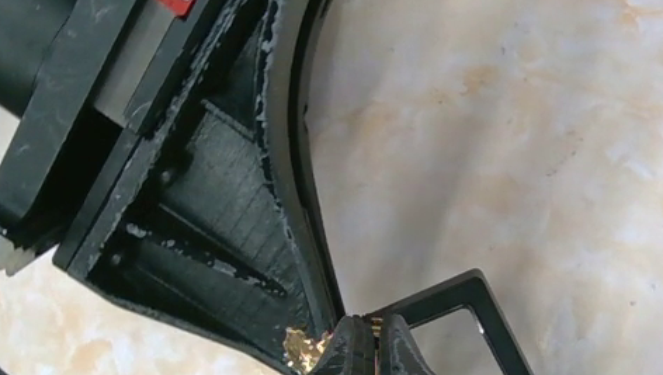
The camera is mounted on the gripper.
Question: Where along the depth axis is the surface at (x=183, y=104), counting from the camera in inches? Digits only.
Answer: 6

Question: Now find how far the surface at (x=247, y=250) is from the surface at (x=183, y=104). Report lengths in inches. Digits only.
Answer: 2

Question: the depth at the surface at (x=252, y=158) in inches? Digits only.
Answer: 6

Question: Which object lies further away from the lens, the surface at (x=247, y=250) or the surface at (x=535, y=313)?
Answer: surface at (x=535, y=313)

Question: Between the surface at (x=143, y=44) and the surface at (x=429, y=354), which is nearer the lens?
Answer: surface at (x=143, y=44)

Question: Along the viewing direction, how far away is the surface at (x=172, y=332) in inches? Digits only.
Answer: 11

